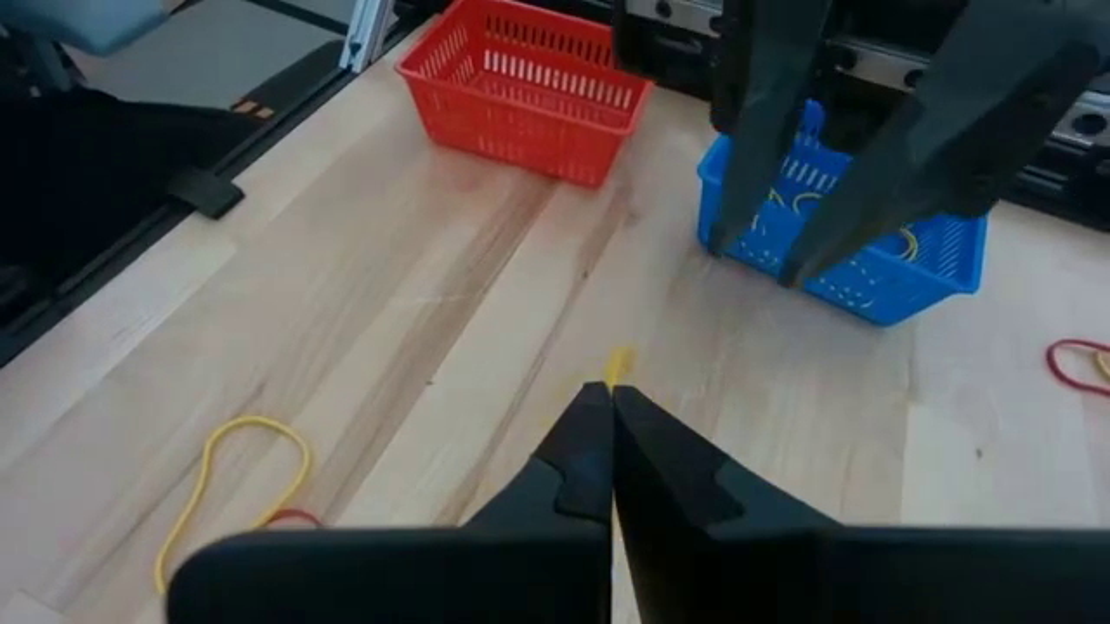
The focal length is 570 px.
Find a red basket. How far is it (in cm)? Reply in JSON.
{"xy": [495, 115], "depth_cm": 34.4}
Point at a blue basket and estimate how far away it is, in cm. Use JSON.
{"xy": [885, 286], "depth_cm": 30.1}
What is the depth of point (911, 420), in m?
0.30
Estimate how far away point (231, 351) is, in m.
0.28
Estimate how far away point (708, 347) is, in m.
0.31
